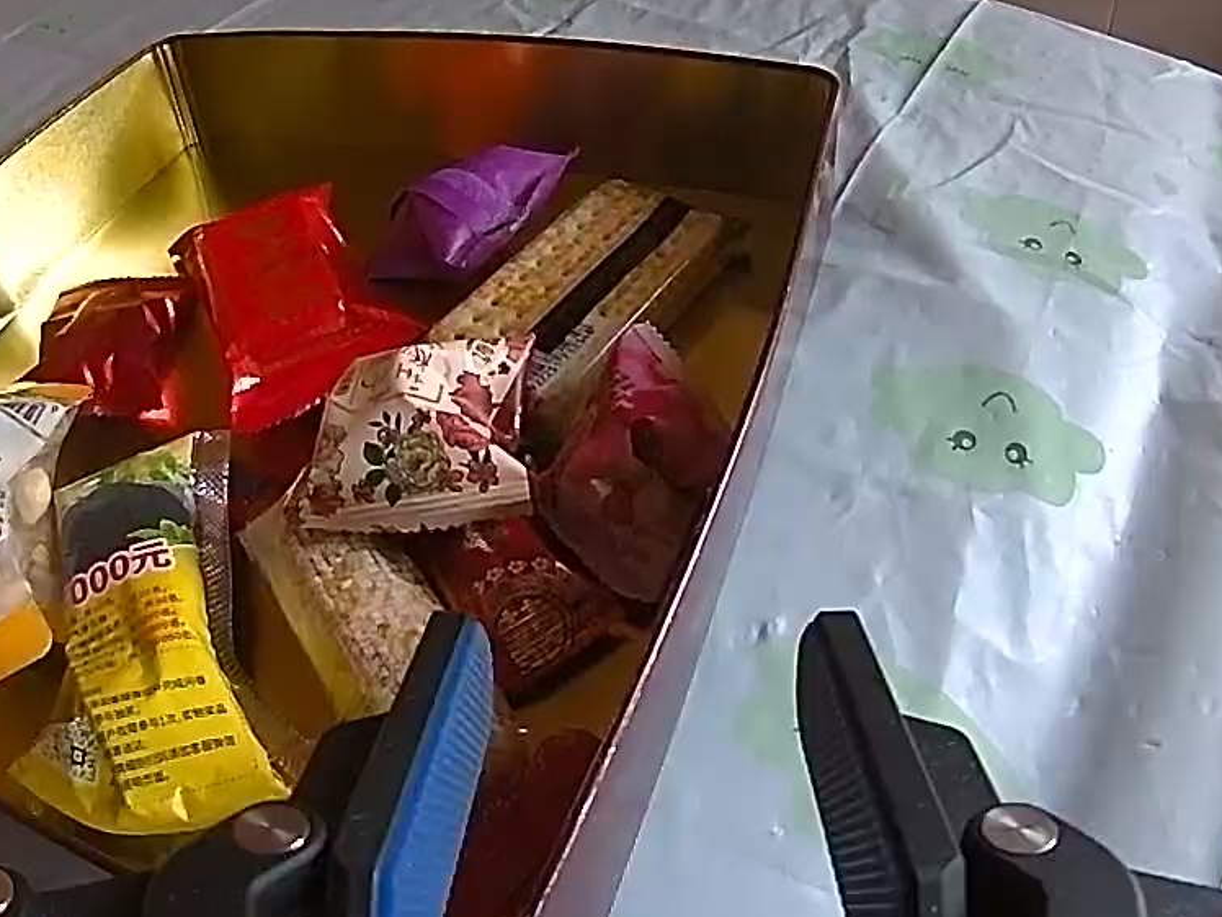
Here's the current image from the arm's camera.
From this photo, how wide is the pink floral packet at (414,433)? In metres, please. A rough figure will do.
Around 0.04 meters
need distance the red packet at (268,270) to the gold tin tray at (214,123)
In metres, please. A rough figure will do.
Around 0.13 meters
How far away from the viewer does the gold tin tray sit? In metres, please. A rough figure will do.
Around 0.38 meters
